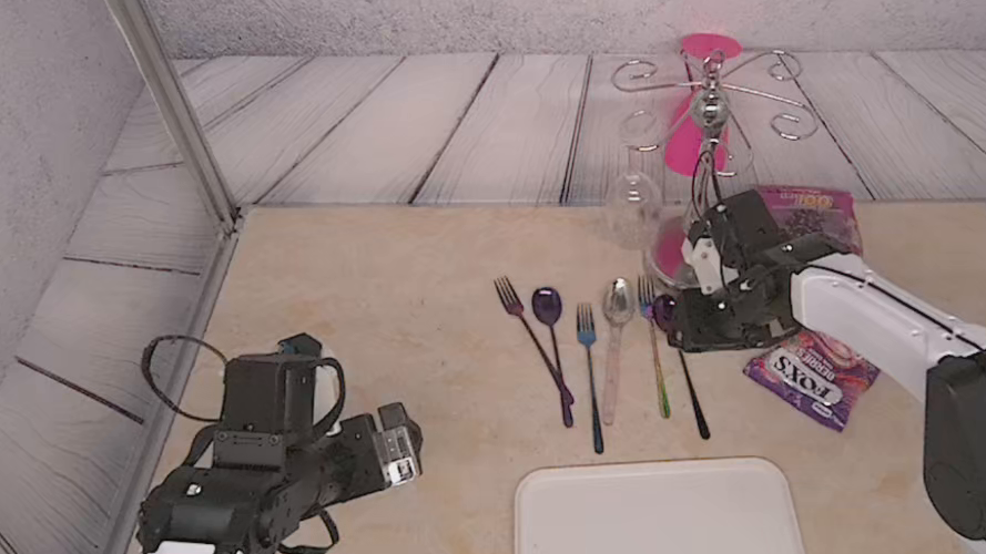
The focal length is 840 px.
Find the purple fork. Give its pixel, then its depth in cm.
(506, 291), 112.9 cm
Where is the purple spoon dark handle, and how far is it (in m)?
(547, 303), 1.109 m
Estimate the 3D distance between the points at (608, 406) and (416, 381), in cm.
24.4
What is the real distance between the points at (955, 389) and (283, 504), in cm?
44.8
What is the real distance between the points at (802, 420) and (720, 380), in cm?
10.8
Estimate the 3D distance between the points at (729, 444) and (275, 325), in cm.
60.9
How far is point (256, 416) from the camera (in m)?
0.588
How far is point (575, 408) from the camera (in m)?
1.021
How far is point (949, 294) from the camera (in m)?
1.128
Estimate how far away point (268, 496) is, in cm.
54.6
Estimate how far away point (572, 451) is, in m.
0.985
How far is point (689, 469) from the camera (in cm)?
95.9
